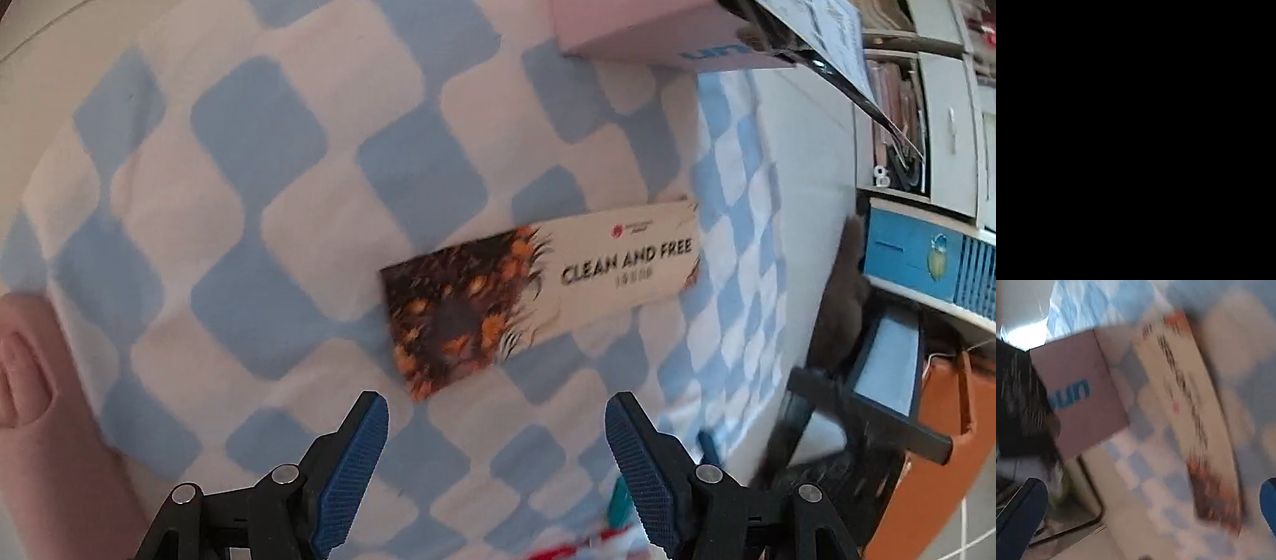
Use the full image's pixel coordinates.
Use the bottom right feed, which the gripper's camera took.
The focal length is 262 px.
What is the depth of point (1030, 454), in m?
0.27
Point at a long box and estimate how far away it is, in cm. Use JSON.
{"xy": [1193, 416], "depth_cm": 26.8}
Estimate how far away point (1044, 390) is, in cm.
30.5
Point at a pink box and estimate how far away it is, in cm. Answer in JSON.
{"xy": [1083, 395], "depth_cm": 33.6}
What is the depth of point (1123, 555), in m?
0.86
